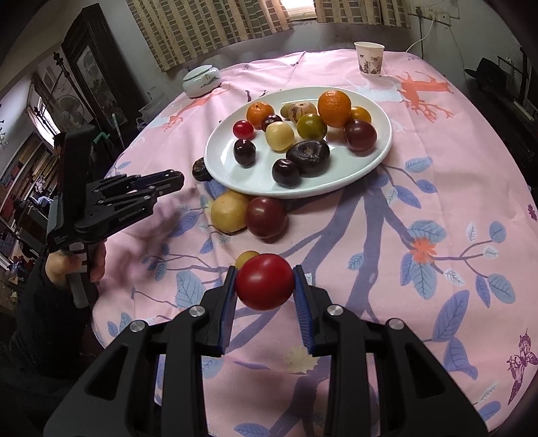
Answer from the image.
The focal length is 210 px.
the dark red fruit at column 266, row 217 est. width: 3.9 cm
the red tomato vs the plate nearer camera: the red tomato
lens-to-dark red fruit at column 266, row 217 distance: 18.0 cm
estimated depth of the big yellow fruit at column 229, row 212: 20.1 cm
